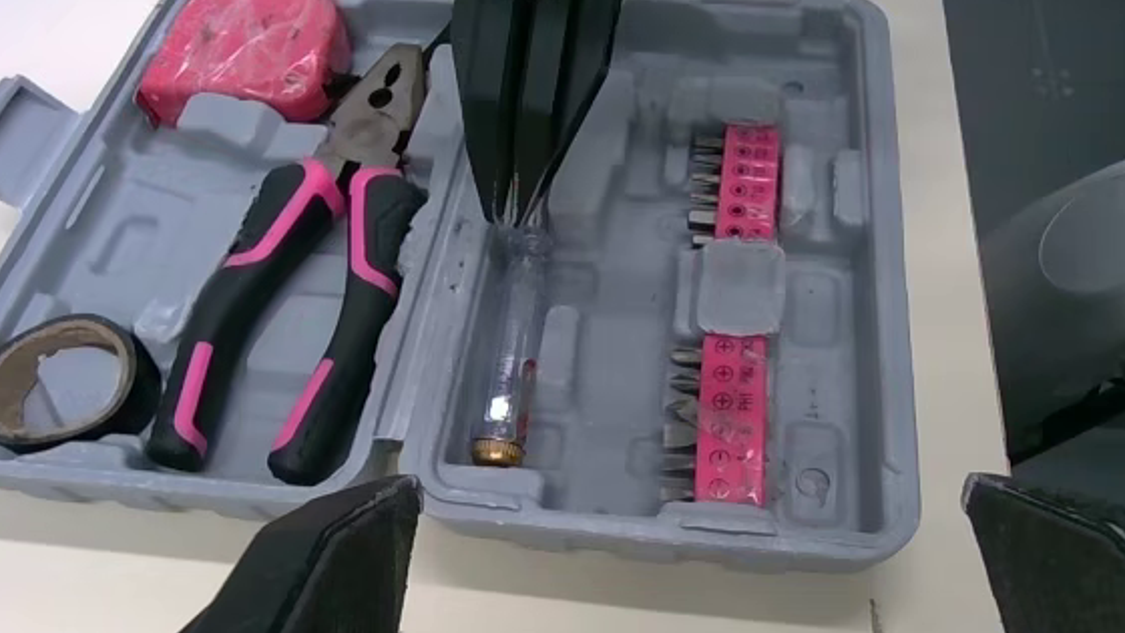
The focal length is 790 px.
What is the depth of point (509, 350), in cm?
20.4
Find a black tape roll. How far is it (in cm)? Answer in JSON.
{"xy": [61, 376], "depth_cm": 20.7}
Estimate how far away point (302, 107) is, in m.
0.250
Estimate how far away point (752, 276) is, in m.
0.207
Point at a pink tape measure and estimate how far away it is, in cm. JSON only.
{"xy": [232, 63], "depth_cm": 24.9}
